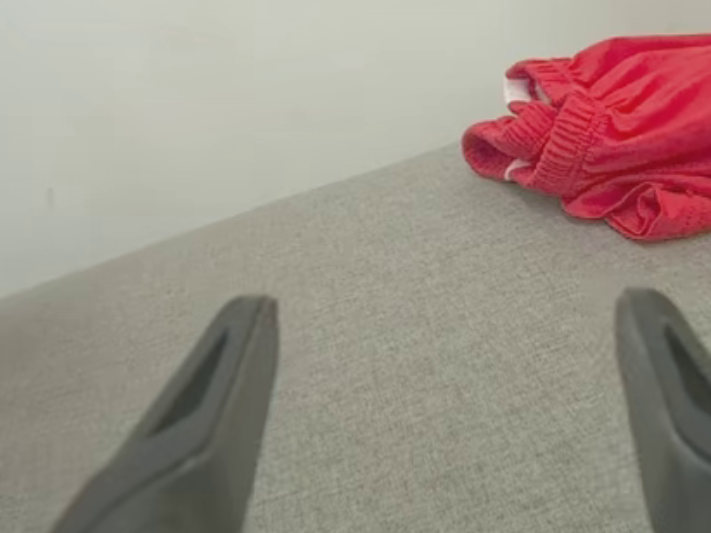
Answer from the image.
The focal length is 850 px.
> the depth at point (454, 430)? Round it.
25 cm
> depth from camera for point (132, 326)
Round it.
38 cm
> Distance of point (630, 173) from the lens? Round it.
31 cm
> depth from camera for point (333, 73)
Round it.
61 cm
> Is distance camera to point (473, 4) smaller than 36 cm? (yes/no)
no
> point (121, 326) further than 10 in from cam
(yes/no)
yes
